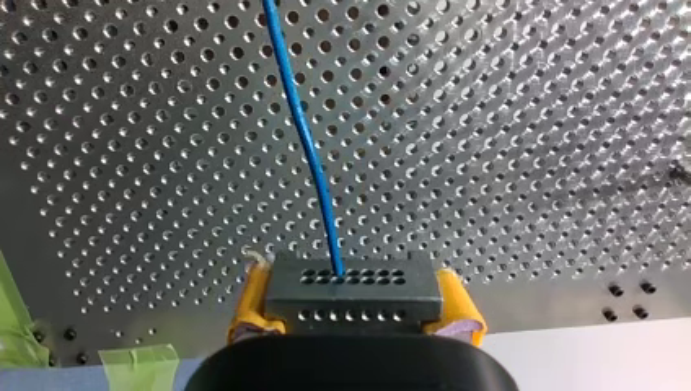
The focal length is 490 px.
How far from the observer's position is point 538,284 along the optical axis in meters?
0.446

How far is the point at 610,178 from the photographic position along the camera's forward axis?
1.310ft

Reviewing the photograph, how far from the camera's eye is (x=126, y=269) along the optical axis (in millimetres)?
416

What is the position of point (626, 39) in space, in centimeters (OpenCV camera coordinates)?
(19.5, -11.9, 34.5)

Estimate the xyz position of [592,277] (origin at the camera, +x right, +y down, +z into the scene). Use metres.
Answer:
(0.221, 0.062, 0.445)

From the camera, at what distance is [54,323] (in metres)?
0.442

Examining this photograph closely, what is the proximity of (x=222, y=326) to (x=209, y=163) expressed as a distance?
16.3 centimetres

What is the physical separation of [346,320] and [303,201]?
11.11 inches

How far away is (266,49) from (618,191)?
30.0 cm

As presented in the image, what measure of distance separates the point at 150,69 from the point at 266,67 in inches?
3.10

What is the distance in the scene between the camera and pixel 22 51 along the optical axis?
1.076 ft

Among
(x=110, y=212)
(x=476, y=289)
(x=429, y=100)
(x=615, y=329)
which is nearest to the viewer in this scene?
(x=429, y=100)

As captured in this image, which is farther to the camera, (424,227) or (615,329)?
(615,329)

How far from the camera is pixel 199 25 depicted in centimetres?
32.6

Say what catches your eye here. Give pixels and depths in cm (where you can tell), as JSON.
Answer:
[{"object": "blue cable", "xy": [305, 139]}, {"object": "dark perforated connector", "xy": [354, 279], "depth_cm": 11.8}]

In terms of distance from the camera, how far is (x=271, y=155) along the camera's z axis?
37.2 centimetres

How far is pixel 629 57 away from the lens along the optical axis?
1.146 ft

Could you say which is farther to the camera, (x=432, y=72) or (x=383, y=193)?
(x=383, y=193)
